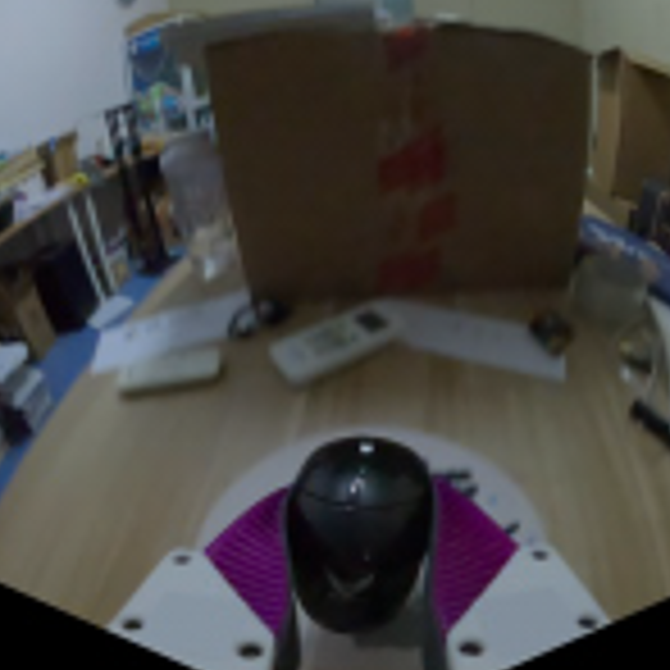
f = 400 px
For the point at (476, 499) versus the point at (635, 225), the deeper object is the point at (635, 225).
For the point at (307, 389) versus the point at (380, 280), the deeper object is the point at (380, 280).
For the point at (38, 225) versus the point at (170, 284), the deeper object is the point at (38, 225).
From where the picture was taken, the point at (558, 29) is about 2367 millimeters away.
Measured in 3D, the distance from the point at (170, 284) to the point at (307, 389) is 345 millimeters.
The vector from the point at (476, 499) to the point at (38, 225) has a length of 2861 millimeters.
